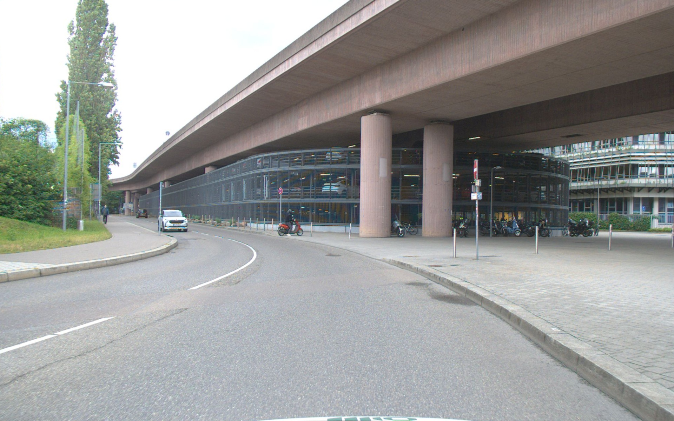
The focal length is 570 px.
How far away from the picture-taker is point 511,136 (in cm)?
4558

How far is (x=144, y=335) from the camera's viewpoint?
6.74 metres

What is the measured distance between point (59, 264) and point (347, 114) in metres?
26.4

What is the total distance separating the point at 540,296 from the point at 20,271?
1055 centimetres

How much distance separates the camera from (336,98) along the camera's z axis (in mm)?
39914

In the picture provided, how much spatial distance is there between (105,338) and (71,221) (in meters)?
30.5

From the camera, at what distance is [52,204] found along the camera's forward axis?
108 feet

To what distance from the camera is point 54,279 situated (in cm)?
1232

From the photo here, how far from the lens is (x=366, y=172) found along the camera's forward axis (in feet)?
118

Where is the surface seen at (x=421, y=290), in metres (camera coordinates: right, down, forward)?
(1.58, 1.60, 11.45)

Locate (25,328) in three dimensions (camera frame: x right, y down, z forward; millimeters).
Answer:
(-3954, 1444, 7079)

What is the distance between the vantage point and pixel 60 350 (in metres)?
6.02

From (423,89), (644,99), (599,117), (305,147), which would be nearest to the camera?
(423,89)

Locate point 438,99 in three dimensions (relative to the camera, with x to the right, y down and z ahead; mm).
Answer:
(5437, -5789, 31944)

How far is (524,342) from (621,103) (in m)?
34.6

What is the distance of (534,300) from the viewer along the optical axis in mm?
9023

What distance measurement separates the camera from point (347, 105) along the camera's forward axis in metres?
38.3

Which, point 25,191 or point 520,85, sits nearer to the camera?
point 520,85

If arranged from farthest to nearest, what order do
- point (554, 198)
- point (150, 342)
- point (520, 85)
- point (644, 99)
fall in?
point (554, 198) > point (644, 99) > point (520, 85) > point (150, 342)

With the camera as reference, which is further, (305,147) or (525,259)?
(305,147)

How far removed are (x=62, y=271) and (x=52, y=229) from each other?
881 inches

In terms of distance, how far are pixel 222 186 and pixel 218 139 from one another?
6.55 metres

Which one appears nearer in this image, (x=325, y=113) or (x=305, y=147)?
(x=325, y=113)
